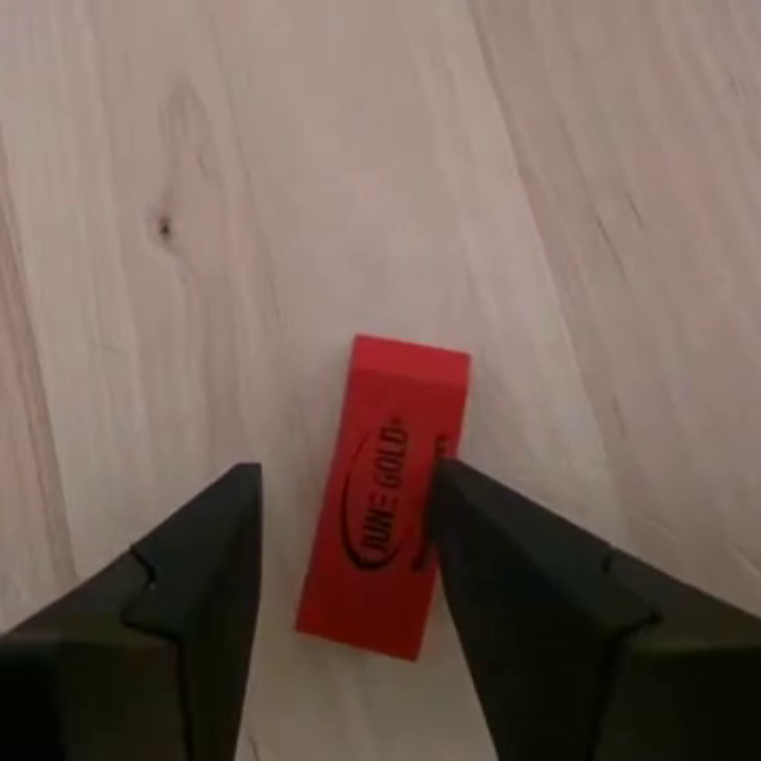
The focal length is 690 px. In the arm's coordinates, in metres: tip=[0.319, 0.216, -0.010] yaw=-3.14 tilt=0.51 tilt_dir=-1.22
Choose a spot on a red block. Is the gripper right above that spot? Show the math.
Red block: at (373, 559)
Spot straight below the gripper: (359, 492)
Error right in the picture: about 0.002 m
Error up in the picture: about -0.010 m
Picture right, in the arm's axes = (cos(yaw), sin(yaw)) = (cos(-3.14), sin(-3.14)) = (-1.000, -0.002)
Picture up, in the arm's axes = (-sin(yaw), cos(yaw)) = (0.002, -1.000)
Move = error right * picture right + error up * picture up = 0.002 * (-1.000, -0.002) + (-0.010) * (0.002, -1.000) = (-0.002, 0.010) m
New position = tip + move = (0.319, 0.216) + (-0.002, 0.010) = (0.317, 0.226) m
Distance to move = sqrt((-0.002)^2 + 0.010^2) = 0.010 m
Lined up (within 0.02 m)? 0.010 < 0.02, so yes
